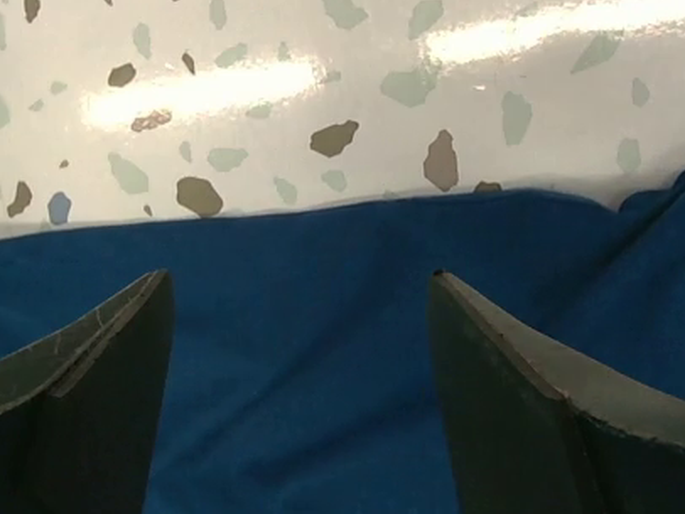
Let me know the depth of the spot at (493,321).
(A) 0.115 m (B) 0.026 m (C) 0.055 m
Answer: (A)
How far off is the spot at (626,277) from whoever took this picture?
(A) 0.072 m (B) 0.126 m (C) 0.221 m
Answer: (C)
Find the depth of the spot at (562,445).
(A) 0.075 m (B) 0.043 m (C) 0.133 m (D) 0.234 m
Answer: (A)
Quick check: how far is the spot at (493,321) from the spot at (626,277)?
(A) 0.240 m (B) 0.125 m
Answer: (B)
